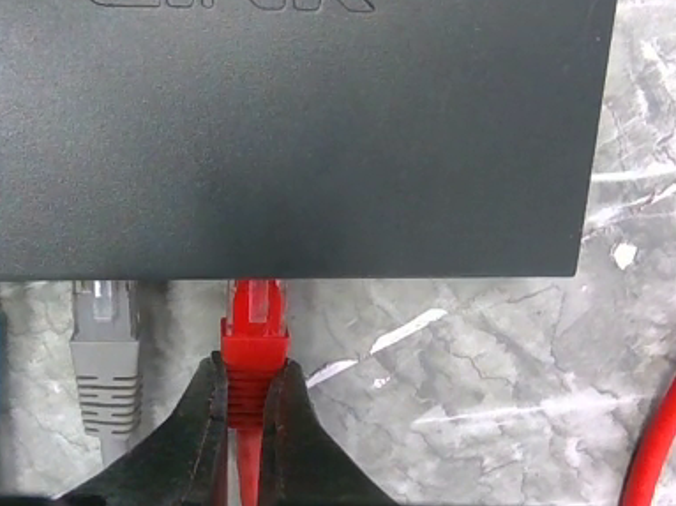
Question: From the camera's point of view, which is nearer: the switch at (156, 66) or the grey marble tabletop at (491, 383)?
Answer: switch

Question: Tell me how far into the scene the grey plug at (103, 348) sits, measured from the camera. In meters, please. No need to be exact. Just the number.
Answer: 0.13

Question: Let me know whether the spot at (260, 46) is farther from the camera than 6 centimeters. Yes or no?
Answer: Yes

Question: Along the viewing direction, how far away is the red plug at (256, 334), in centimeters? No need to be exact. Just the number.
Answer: 13

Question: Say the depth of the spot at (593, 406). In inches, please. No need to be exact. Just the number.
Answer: 7

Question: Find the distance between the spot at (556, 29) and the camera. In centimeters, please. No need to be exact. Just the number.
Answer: 12

